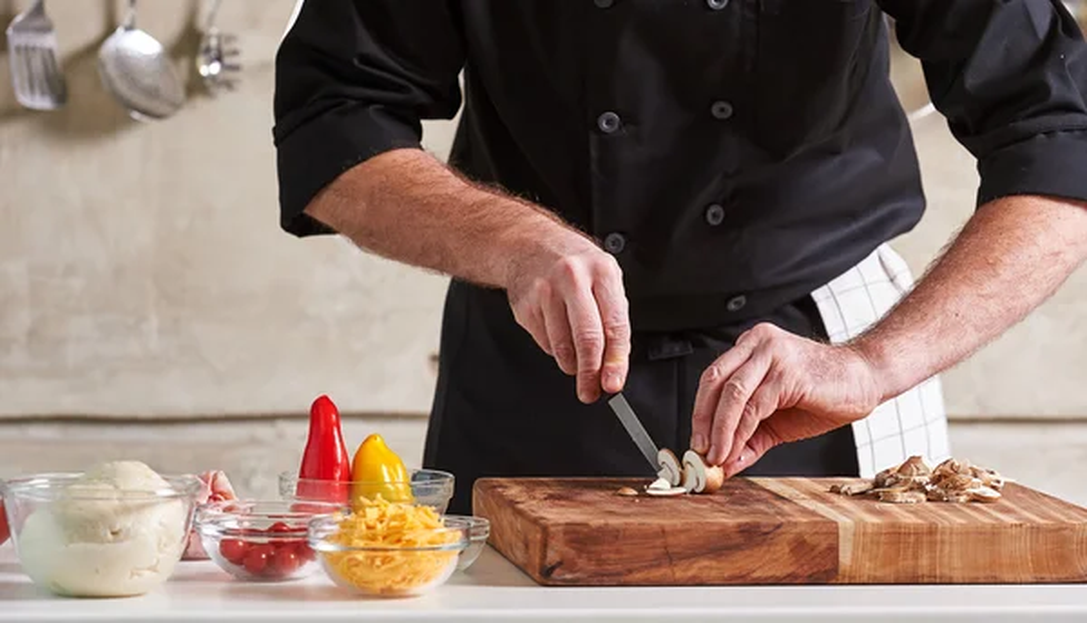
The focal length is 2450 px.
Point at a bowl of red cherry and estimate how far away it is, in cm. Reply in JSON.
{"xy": [261, 536], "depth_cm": 224.0}
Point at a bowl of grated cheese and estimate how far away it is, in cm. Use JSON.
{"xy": [388, 547], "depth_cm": 216.4}
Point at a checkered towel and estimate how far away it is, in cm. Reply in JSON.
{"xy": [913, 404], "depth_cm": 309.3}
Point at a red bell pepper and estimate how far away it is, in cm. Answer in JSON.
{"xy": [325, 457], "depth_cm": 246.0}
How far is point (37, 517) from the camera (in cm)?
215.6
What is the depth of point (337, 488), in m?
2.388
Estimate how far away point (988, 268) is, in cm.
269.1
